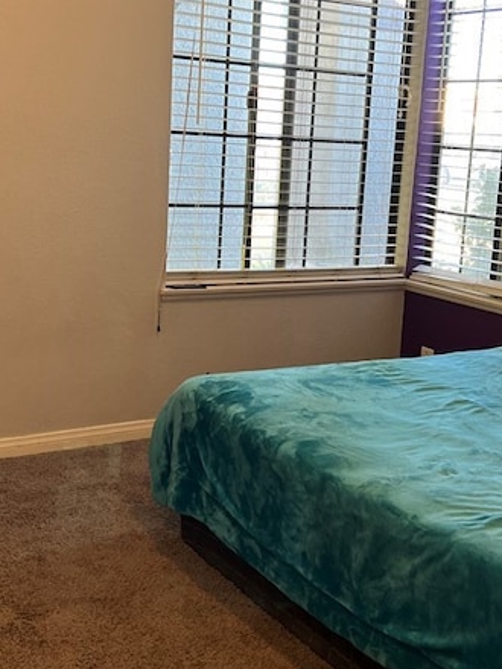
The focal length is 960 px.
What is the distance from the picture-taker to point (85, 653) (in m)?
2.38

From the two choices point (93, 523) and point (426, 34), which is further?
point (426, 34)

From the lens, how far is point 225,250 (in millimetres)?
3988

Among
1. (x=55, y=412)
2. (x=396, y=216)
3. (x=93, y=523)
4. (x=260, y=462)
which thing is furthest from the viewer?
(x=396, y=216)

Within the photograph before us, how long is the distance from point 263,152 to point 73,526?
1741 mm

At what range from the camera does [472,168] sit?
13.4 feet

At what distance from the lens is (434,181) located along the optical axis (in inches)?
169

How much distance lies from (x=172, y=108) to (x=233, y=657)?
2.14 m

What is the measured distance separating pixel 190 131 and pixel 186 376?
99 centimetres

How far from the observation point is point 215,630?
2504 mm

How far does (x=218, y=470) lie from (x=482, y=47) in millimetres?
2317

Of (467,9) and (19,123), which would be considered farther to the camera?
(467,9)

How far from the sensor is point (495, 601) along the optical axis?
5.94 feet

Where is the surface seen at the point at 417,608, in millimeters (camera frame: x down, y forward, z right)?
(556, 1983, 340)

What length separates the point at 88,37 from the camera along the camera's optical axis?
3.46 meters

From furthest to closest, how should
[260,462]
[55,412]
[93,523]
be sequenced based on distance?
1. [55,412]
2. [93,523]
3. [260,462]

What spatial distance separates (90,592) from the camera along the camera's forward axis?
8.76 feet

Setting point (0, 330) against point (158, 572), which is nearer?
point (158, 572)

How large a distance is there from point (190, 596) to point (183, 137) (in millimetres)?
1851

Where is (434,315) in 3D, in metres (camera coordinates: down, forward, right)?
(-0.09, 4.32, 0.83)

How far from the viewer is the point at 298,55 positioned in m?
3.96

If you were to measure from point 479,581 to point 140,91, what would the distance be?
2.40m

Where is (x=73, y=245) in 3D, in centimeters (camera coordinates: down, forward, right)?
(-33, 360, -66)
